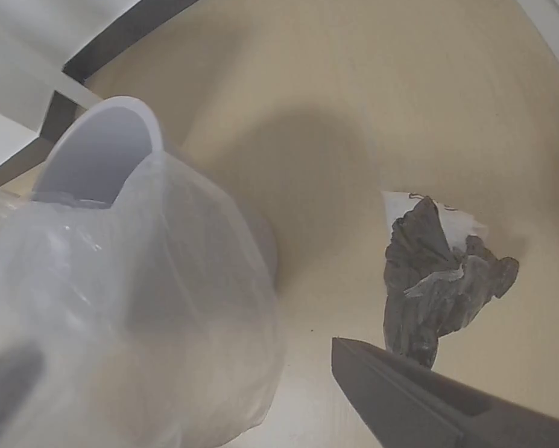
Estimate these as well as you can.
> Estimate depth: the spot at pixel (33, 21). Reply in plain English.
The camera sees the spot at pixel (33, 21) at a depth of 58.7 cm.
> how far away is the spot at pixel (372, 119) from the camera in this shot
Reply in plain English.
The spot at pixel (372, 119) lies at roughly 39.5 cm from the camera.
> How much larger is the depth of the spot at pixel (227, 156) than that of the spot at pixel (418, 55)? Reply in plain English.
The spot at pixel (227, 156) is farther from the camera than the spot at pixel (418, 55) by 8.9 cm.
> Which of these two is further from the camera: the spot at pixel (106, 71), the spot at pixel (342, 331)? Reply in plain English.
For the spot at pixel (106, 71) versus the spot at pixel (342, 331), the deeper object is the spot at pixel (106, 71).
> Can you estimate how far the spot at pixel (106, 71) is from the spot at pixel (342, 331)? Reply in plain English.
A string stretched from the spot at pixel (342, 331) to the spot at pixel (106, 71) would measure 93.3 cm.
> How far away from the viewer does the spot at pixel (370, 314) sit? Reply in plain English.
From the viewpoint of this photo, the spot at pixel (370, 314) is 33.9 cm away.
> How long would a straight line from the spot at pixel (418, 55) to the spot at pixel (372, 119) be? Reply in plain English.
Measured point to point, the spot at pixel (418, 55) and the spot at pixel (372, 119) are 11.6 cm apart.
